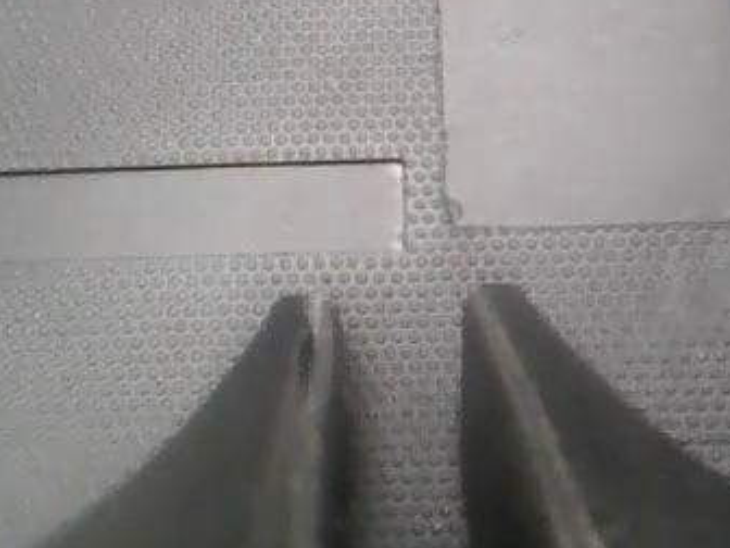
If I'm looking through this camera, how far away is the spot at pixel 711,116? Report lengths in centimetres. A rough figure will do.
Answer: The depth is 13 cm.
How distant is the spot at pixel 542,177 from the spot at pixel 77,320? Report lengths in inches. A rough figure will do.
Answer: approx 2 in
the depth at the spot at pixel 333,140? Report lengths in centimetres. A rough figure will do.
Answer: Close to 13 cm.
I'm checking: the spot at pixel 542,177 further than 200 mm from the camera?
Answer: No
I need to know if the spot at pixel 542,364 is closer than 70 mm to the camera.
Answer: No
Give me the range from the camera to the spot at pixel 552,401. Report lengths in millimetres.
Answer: Somewhere near 90 mm.
